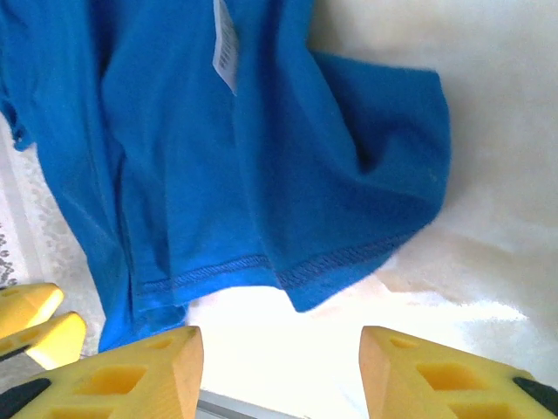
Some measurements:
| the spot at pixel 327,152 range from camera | 12 centimetres. |
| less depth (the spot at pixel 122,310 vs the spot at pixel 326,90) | The spot at pixel 326,90. |
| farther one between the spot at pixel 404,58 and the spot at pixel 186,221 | The spot at pixel 186,221. |
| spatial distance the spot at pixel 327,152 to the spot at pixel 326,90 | 2 centimetres. |
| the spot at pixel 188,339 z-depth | 8 centimetres. |
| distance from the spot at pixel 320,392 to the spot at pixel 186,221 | 12 centimetres. |
